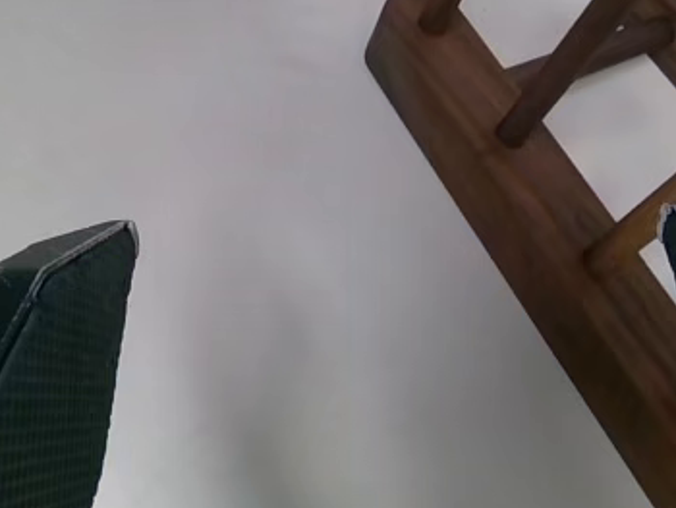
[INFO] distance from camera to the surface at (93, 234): 9.0 cm.
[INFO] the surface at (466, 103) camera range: 19.2 cm.
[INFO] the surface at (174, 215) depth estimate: 17.6 cm.
